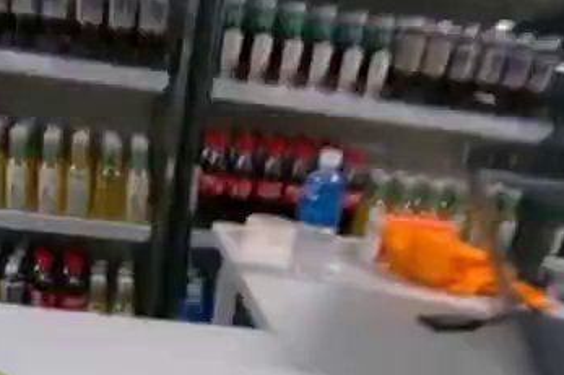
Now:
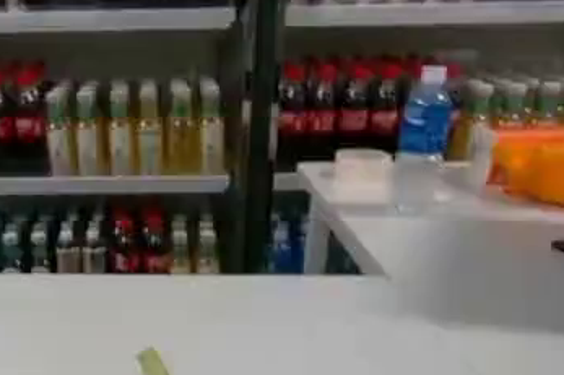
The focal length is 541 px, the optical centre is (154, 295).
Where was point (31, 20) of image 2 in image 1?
out of view
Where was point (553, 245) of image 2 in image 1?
[419, 319]
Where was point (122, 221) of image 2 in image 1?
[43, 259]
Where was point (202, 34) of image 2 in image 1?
[137, 94]
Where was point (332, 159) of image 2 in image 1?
[244, 223]
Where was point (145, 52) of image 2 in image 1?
[83, 102]
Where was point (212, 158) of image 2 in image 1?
[135, 208]
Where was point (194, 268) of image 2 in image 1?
[108, 311]
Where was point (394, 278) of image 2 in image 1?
[280, 333]
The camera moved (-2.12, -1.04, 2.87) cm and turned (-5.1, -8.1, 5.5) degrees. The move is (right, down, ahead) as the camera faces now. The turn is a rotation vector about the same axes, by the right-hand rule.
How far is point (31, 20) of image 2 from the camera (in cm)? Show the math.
Match in image 1: out of view, so can't triangulate
Depth ≈ 115.2 cm
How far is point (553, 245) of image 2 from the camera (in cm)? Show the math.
Match in image 1: (419, 319)
Lens distortion: too large to triangulate
Depth ≈ 67.2 cm
